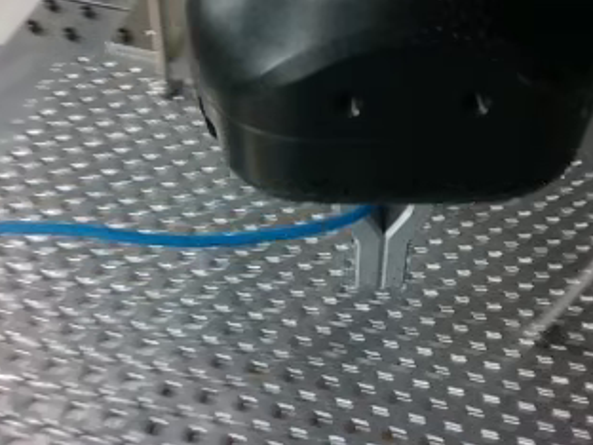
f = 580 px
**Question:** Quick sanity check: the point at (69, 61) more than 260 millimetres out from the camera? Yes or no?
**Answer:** yes

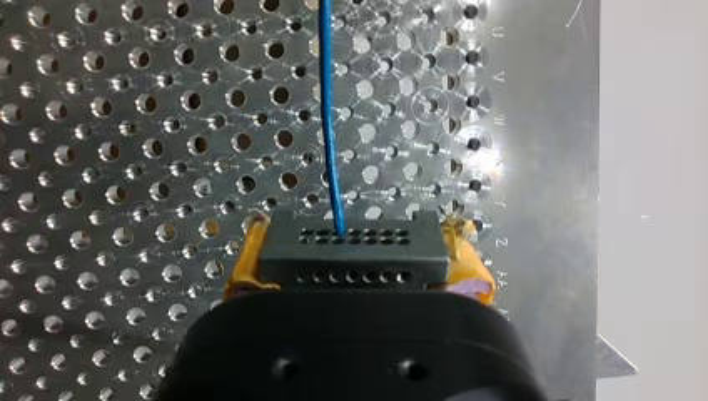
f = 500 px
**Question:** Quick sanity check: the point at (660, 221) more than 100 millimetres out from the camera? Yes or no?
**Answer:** yes

